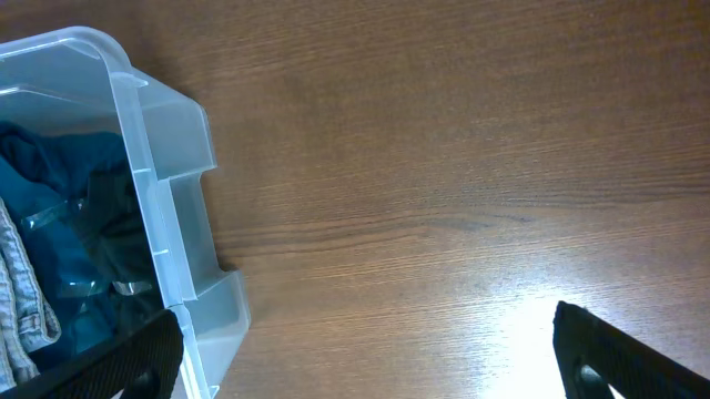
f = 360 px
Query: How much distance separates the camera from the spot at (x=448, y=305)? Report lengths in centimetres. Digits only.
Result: 34.8
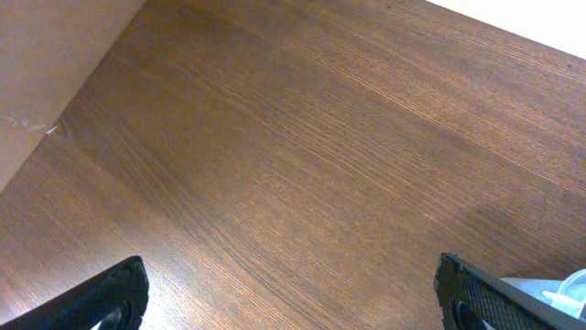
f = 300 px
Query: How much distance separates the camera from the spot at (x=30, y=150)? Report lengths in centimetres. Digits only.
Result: 44.8
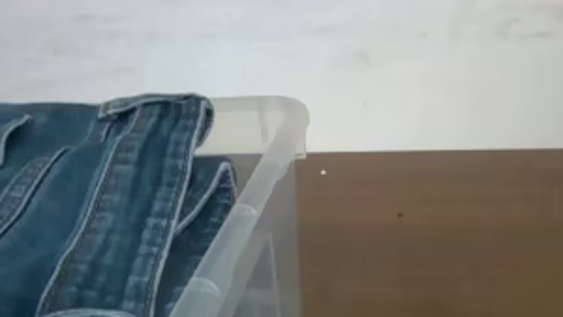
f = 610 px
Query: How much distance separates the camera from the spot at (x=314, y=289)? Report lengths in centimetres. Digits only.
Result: 42.0
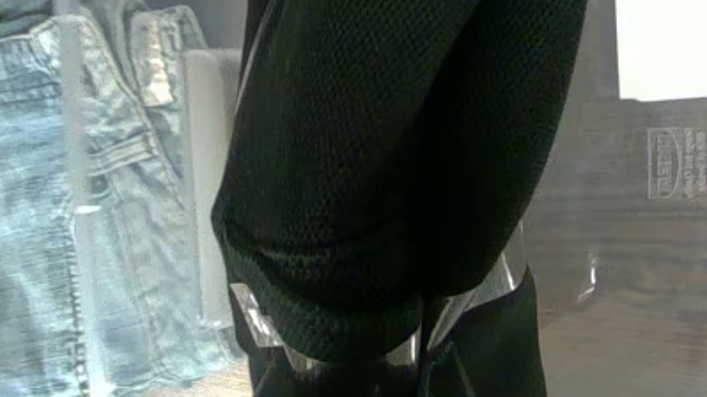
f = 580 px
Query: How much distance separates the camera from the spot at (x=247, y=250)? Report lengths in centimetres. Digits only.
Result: 7.9
